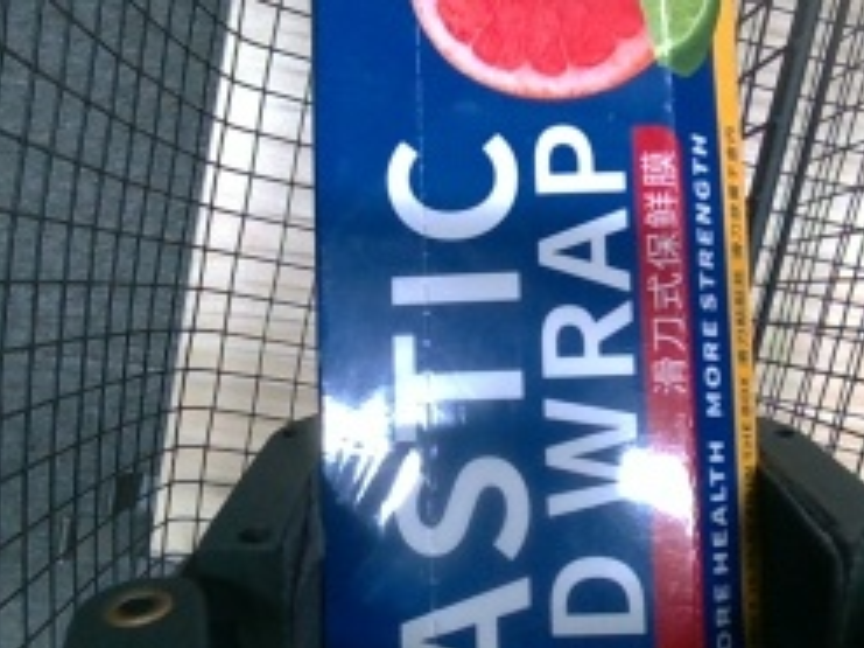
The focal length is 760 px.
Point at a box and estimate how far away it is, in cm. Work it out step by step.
Position in the image: (529, 352)
Edges: (321, 424), (755, 416)
Size in the image = sqrt((755 - 321)^2 + (424 - 416)^2) = 434 px
Real size ≈ 4.7 cm
Distance from the camera = focal length * real size / size in the image = 760 * 4.7 / 434 = 8.2 cm
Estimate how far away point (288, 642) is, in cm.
7.3
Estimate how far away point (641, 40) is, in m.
0.083
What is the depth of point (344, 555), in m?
0.083
